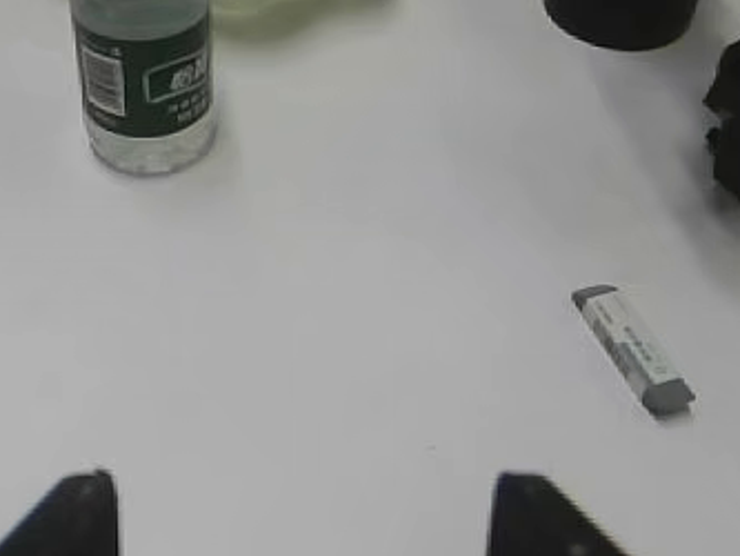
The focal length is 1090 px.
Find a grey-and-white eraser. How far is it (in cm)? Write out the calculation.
Location: (610, 314)
Edges: (589, 287), (676, 410)
Apparent size = √((676 - 589)² + (410 - 287)²) = 151 px
Physical size ≈ 6.1 cm
Depth = focal length × physical size / apparent size = 1090 × 6.1 / 151 = 44.0 cm
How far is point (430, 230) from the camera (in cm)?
47.2
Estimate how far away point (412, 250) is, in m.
0.463
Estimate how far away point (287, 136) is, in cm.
50.9
